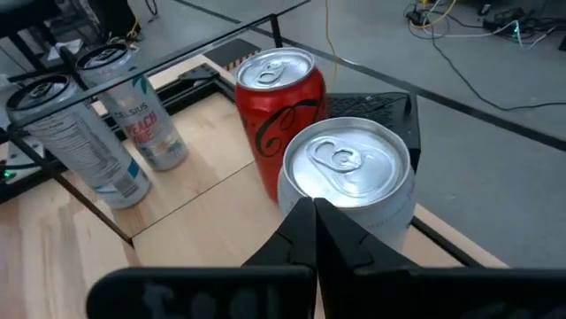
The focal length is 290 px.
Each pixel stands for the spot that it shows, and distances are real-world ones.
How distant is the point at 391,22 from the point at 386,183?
9.273 ft

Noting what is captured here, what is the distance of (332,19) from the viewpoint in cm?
275.9

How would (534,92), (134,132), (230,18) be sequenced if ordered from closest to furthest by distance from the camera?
(134,132), (534,92), (230,18)

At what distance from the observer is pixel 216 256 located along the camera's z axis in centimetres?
23.9

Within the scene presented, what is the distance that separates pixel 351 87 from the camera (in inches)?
76.51

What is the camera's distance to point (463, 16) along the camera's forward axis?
2359 mm

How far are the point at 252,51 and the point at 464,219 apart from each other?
2.17 metres

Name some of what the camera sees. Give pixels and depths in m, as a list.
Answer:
- silver can (347, 181): 0.125 m

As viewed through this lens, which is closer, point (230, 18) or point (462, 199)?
point (462, 199)

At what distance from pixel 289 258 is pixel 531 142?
1.76 meters

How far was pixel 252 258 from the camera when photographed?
0.06 metres

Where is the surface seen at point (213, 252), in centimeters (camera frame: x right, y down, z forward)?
(-6.2, 7.7, 24.2)

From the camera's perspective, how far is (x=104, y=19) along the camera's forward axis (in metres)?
3.12

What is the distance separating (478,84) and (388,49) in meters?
0.73

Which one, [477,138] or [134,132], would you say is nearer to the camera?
[134,132]

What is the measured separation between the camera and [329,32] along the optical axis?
257.7cm

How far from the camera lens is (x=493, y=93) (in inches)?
65.04

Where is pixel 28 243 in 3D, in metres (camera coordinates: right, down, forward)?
(-0.312, 0.098, 0.342)
